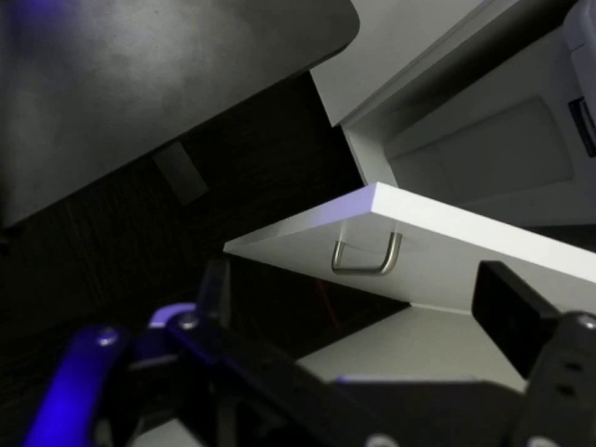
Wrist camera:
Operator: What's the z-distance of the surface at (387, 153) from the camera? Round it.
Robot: From the lens, the surface at (387, 153) is about 44 inches away.
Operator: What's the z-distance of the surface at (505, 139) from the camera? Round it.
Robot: From the lens, the surface at (505, 139) is about 29 inches away.
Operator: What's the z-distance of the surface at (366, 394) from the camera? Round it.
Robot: From the lens, the surface at (366, 394) is about 4 inches away.
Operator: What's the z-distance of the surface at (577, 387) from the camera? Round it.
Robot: From the lens, the surface at (577, 387) is about 3 inches away.
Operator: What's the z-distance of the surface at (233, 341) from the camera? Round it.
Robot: From the lens, the surface at (233, 341) is about 4 inches away.
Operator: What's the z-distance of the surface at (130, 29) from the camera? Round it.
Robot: From the lens, the surface at (130, 29) is about 12 inches away.
